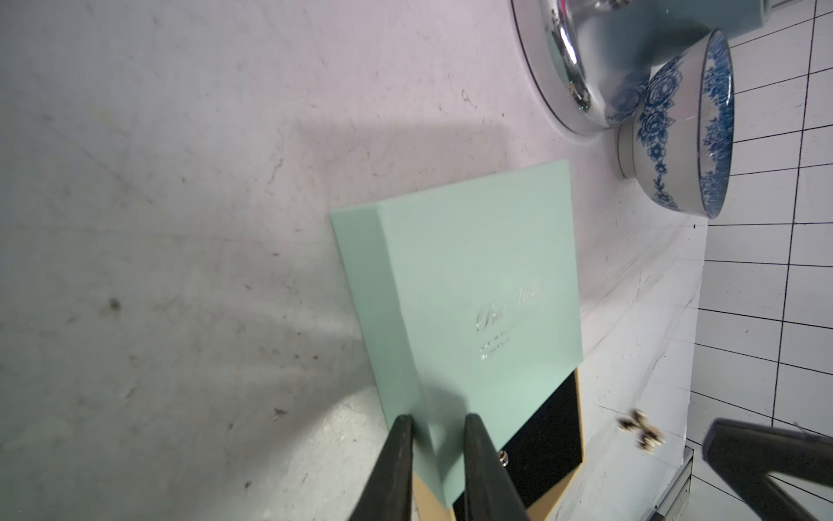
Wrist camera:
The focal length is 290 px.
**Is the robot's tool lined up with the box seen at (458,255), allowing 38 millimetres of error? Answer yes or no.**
no

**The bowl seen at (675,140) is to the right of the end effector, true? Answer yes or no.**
yes

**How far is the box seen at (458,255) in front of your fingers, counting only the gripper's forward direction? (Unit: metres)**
about 0.015 metres

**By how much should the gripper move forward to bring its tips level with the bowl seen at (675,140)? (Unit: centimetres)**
about 13.5 centimetres

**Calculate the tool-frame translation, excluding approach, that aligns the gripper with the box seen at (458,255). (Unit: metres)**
0.011 metres to the right, 0.050 metres up

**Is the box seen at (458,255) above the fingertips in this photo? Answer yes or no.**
yes

